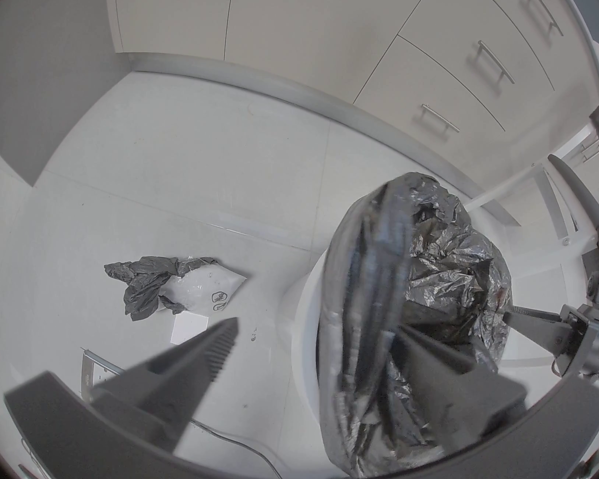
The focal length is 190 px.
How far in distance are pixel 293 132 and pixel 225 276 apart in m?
0.427

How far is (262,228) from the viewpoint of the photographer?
0.384 meters

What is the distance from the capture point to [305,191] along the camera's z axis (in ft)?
1.446

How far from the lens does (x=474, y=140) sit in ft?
1.367

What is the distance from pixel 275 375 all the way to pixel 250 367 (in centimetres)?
4.9

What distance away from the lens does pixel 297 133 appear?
49.4 cm

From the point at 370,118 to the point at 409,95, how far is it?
0.522 ft

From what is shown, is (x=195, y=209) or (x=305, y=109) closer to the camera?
(x=195, y=209)

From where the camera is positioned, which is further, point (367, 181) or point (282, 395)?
point (367, 181)

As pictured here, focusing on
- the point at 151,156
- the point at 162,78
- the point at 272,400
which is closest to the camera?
the point at 272,400

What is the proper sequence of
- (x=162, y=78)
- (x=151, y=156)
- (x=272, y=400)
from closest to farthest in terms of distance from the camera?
(x=272, y=400), (x=151, y=156), (x=162, y=78)

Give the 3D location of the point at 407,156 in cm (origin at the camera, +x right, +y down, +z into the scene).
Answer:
(41.7, -31.7, 62.6)

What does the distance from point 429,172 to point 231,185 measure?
0.761 m

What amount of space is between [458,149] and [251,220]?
0.684 m

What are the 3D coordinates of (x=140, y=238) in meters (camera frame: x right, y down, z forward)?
(-0.305, 0.004, 0.304)

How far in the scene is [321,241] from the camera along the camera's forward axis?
41.6cm

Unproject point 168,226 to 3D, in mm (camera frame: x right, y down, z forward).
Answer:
(-255, -21, 327)

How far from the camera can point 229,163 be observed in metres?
0.404

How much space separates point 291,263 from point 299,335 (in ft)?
0.878

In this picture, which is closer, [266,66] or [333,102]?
[266,66]

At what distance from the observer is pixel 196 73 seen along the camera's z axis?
0.438 meters

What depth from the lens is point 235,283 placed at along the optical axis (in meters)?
0.271

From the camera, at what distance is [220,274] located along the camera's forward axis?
27.0cm
